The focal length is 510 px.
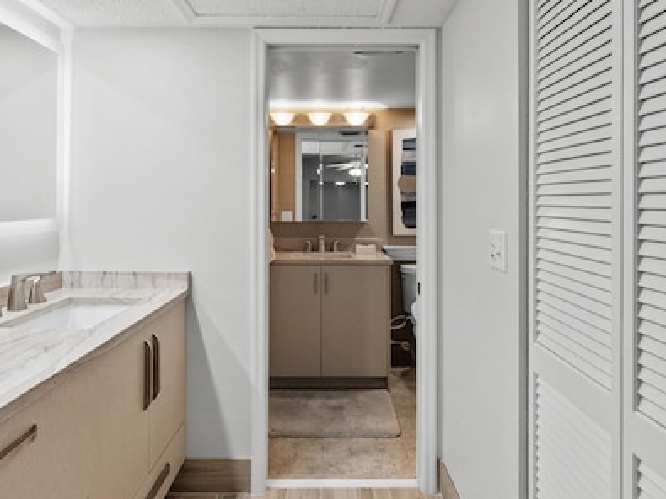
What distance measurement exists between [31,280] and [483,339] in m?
1.70

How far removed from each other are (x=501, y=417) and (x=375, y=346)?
6.67 feet

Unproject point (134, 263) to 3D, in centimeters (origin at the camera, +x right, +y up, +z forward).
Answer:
(-92, -6, 232)

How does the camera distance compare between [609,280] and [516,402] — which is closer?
[609,280]

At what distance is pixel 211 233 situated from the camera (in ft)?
7.63

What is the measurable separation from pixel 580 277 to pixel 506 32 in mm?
780

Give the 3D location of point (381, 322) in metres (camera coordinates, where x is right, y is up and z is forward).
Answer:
(0.34, -0.51, 3.63)

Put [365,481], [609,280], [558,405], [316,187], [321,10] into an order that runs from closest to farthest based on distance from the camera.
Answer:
[609,280] → [558,405] → [321,10] → [365,481] → [316,187]

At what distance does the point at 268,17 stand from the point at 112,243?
1.24 m

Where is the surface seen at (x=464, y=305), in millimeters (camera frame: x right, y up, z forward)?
(509, -213, 2000)

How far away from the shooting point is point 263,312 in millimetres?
2362

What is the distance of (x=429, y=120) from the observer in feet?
7.44

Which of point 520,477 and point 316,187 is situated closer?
point 520,477

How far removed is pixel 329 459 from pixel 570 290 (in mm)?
1848

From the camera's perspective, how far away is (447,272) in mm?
2265

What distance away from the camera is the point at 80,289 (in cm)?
230

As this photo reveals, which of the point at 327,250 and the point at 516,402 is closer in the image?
the point at 516,402

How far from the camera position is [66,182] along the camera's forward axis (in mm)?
2283

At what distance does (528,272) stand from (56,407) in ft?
4.19

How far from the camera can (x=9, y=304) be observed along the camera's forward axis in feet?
6.18

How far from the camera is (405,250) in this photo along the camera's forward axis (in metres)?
4.26

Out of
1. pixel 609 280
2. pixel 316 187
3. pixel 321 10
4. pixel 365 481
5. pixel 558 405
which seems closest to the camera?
pixel 609 280

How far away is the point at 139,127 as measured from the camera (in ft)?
7.46
